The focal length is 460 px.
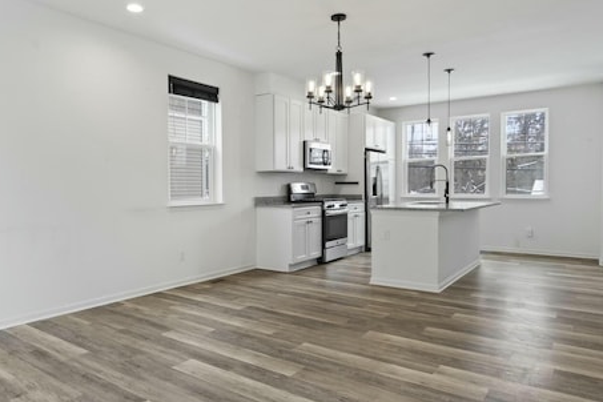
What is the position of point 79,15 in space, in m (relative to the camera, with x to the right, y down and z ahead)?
(-2.05, -1.71, 3.92)

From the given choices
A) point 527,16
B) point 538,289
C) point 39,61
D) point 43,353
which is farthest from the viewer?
point 538,289

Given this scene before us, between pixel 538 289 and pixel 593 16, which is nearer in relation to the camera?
pixel 593 16

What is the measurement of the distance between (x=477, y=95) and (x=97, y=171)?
6.47m

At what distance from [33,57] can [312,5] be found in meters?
2.45

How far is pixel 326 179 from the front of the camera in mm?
8013

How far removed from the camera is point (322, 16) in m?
4.20

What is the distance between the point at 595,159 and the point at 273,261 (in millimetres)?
5278

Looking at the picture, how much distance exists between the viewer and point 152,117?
15.5 ft

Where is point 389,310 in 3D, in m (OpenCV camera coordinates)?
(0.78, 0.99, 4.30)

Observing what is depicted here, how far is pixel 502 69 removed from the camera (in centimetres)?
641

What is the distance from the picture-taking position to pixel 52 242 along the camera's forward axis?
151 inches

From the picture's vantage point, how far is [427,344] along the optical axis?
11.3ft

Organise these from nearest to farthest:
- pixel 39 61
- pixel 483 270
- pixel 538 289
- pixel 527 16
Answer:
pixel 39 61 → pixel 527 16 → pixel 538 289 → pixel 483 270

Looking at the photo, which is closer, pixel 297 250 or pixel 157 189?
pixel 157 189

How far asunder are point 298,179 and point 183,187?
7.89 ft

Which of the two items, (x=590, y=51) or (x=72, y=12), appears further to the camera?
(x=590, y=51)

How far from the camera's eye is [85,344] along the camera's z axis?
3.20 m

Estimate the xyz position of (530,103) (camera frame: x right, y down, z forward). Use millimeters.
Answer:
(3747, -1633, 7912)

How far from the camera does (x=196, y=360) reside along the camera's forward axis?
9.82 feet

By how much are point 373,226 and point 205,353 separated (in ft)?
9.53

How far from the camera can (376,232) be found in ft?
17.8

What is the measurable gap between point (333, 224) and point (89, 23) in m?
4.30
